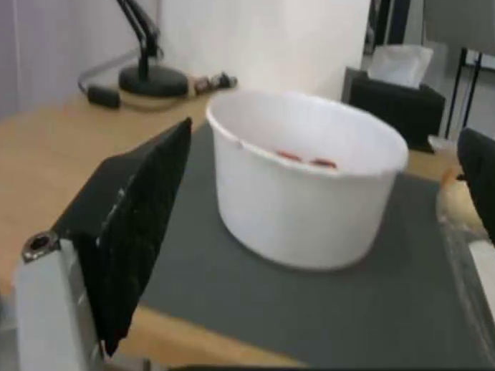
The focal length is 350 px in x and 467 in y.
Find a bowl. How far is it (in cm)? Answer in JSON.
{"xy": [303, 213], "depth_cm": 32.3}
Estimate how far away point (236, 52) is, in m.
0.926
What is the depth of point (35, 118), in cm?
53.3
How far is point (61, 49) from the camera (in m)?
0.978
